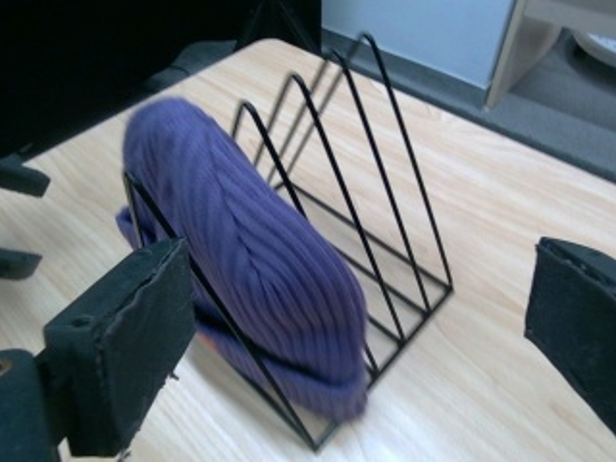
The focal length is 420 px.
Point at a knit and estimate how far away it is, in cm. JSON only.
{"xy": [278, 274], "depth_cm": 18.1}
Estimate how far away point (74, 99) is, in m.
1.383
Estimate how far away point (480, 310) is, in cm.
32.1
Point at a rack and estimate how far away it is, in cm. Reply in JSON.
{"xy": [401, 270], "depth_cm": 34.5}
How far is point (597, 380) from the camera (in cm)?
7.3
